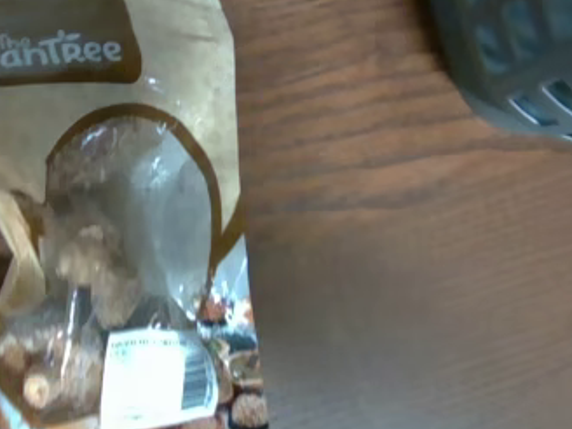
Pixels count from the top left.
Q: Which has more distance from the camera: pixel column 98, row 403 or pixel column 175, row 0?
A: Pixel column 175, row 0.
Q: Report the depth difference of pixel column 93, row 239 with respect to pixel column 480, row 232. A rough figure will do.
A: -0.08 m.
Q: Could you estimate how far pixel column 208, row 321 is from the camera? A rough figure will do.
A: 0.24 m.
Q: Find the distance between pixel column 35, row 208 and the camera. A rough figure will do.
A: 0.20 m.
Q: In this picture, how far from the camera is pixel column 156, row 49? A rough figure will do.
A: 0.23 m.
